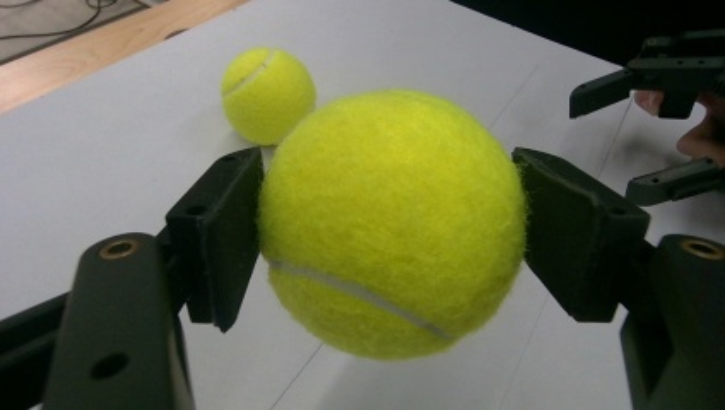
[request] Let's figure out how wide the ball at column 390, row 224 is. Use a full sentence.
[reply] The span of the ball at column 390, row 224 from edge to edge is 6.7 centimeters.
